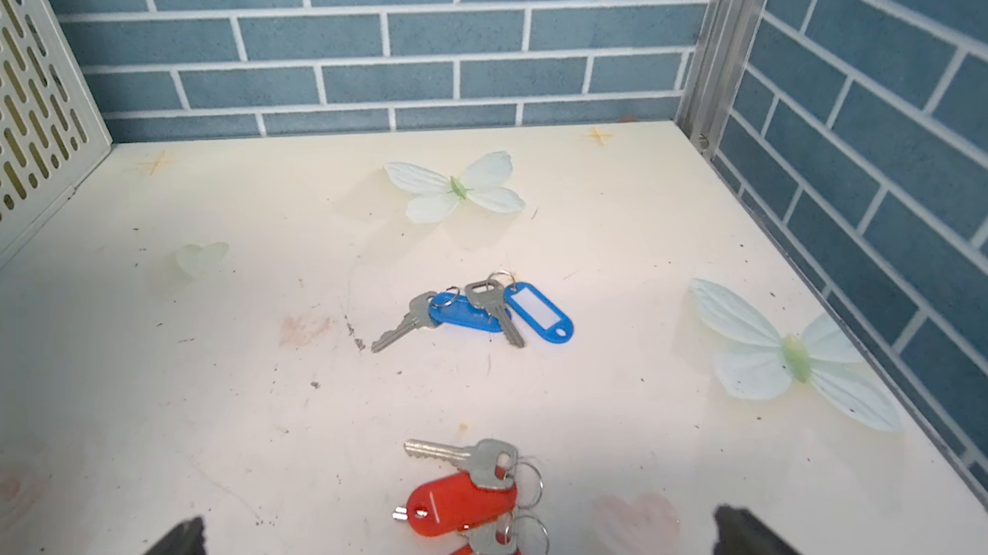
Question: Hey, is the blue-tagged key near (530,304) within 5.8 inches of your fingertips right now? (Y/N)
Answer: N.

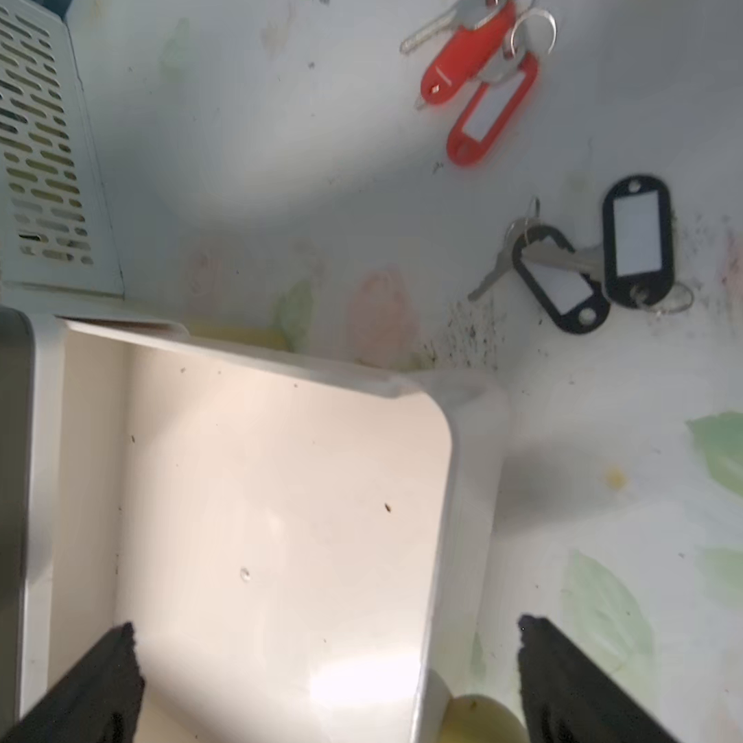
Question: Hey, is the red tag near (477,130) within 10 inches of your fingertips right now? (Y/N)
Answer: Y.

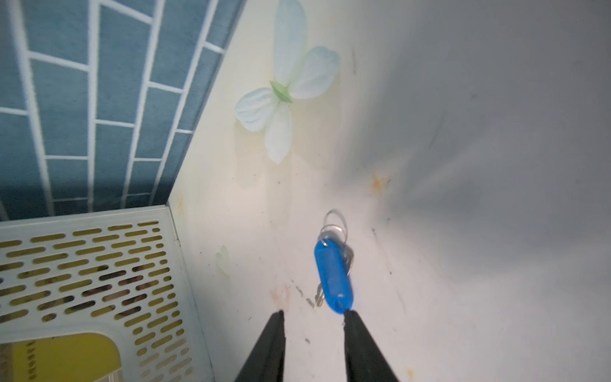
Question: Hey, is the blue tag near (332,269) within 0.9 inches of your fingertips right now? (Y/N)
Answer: N.

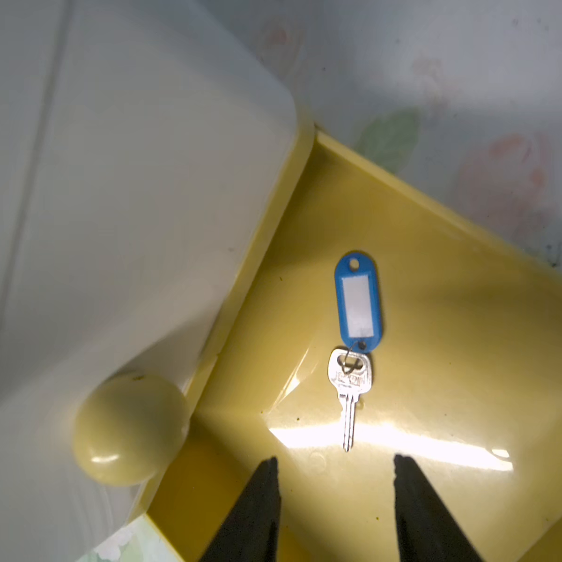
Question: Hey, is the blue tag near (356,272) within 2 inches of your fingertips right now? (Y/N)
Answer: N.

